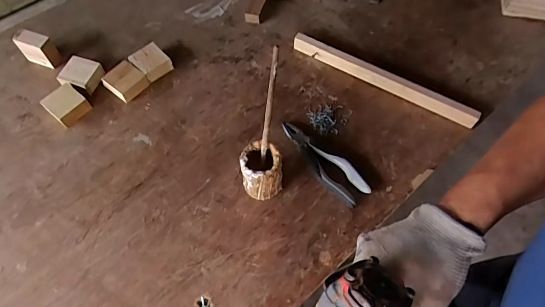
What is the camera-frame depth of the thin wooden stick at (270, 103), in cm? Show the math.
Edges: (276, 45), (262, 162)
Physical size across the view ≈ 17.4 cm
Apparent size = √((276 - 262)² + (162 - 45)²) = 118 px
Focal length ≈ 370 px
Distance from the camera = focal length · physical size / apparent size = 370 · 17.4 / 118 = 54.6 cm
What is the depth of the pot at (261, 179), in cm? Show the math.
Edges: (260, 140), (260, 200)
Physical size across the view ≈ 9.8 cm
Apparent size = 200 - 140 = 60 px
Distance from the camera = focal length · physical size / apparent size = 370 · 9.8 / 60 = 60.4 cm
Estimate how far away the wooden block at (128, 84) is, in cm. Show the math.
Edges: (112, 92), (138, 69)
Physical size across the view ≈ 6.8 cm
Apparent size = √((138 - 112)² + (92 - 69)²) = 35 px
Distance from the camera = focal length · physical size / apparent size = 370 · 6.8 / 35 = 71.9 cm
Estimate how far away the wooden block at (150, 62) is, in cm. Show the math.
Edges: (139, 49), (164, 75)
Physical size across the view ≈ 7.2 cm
Apparent size = √((164 - 139)² + (75 - 49)²) = 36 px
Distance from the camera = focal length · physical size / apparent size = 370 · 7.2 / 36 = 74.0 cm
